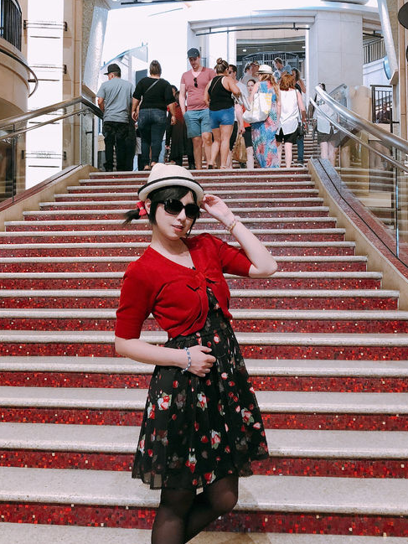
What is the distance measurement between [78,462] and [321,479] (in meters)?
1.02

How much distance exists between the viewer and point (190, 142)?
334 inches

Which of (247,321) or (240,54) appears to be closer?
(247,321)

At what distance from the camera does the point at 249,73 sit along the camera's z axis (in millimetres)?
9036

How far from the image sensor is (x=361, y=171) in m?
5.51

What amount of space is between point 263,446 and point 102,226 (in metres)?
3.76

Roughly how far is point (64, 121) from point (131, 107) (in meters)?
0.88

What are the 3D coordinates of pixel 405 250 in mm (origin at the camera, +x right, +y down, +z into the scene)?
(1362, -150, 4338)

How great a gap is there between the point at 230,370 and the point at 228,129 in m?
5.74

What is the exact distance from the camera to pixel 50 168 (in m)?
9.02

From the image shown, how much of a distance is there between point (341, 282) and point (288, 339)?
91 centimetres

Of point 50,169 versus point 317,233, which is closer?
point 317,233

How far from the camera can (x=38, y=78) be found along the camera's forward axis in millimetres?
11192

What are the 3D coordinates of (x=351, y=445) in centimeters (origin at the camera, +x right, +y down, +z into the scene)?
(62, 73, 276)

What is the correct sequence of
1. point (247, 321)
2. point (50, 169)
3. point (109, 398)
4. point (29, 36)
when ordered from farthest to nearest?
point (29, 36) → point (50, 169) → point (247, 321) → point (109, 398)

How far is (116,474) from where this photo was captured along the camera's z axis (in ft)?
8.96

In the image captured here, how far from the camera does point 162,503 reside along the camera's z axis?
77.9 inches

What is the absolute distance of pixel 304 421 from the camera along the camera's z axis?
2.98 meters

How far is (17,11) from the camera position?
10.1 metres

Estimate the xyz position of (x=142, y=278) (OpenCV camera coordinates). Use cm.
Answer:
(-18, 2, 190)

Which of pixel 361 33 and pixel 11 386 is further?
pixel 361 33

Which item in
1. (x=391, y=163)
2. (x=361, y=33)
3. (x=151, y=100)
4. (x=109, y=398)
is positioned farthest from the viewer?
(x=361, y=33)

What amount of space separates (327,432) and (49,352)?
1598 millimetres
